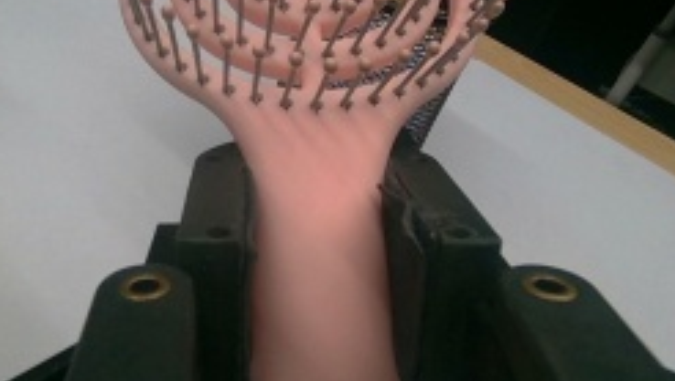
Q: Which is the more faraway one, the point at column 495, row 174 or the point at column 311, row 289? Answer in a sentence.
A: Of the point at column 495, row 174 and the point at column 311, row 289, the one with the larger depth is the point at column 495, row 174.
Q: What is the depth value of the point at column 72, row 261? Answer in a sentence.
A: From where the picture was taken, the point at column 72, row 261 is about 8.5 inches away.
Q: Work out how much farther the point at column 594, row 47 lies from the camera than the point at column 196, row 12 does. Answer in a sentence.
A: The distance from the camera to the point at column 594, row 47 minus the distance to the point at column 196, row 12 comes out to 60.0 inches.
